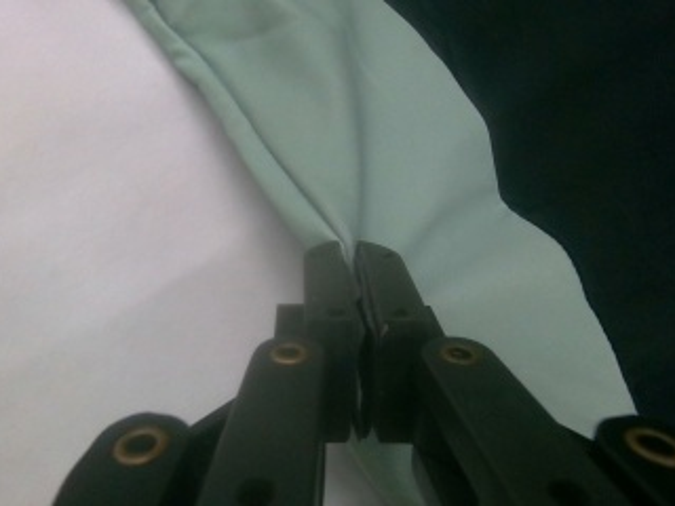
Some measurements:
the surface at (283, 209) depth from viewpoint (cm):
12.2
the surface at (458, 226) depth from viewpoint (cm):
13.4
the surface at (522, 131) depth from viewpoint (cm):
17.3
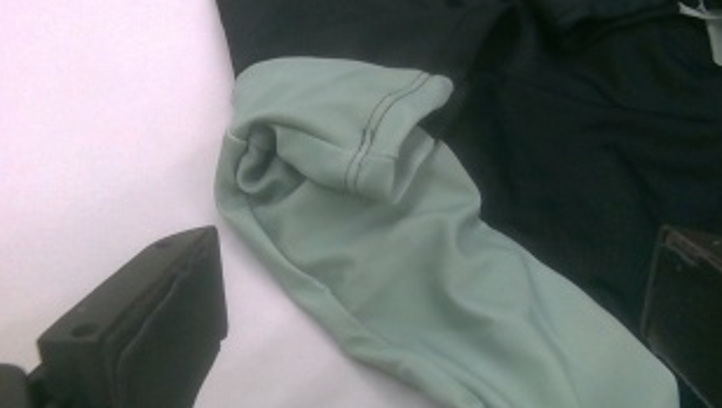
the surface at (406, 362) depth from viewpoint (cm):
15.1
the surface at (542, 331) depth from viewpoint (cm):
15.2
the surface at (362, 97) depth from viewpoint (cm):
16.8
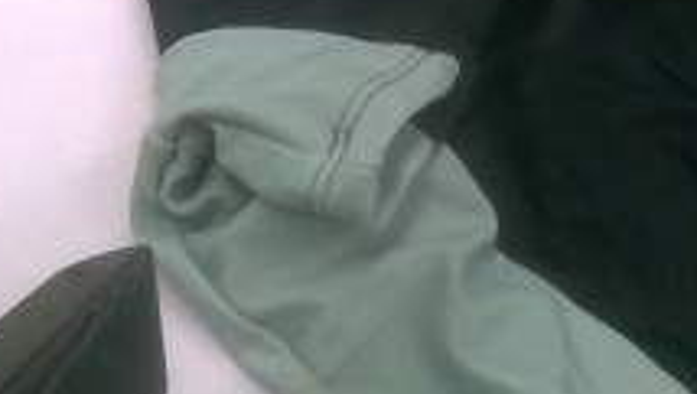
the surface at (685, 366) depth from viewpoint (cm):
17.8
the surface at (516, 359) depth from viewpoint (cm):
15.7
the surface at (519, 167) depth from viewpoint (cm):
20.5
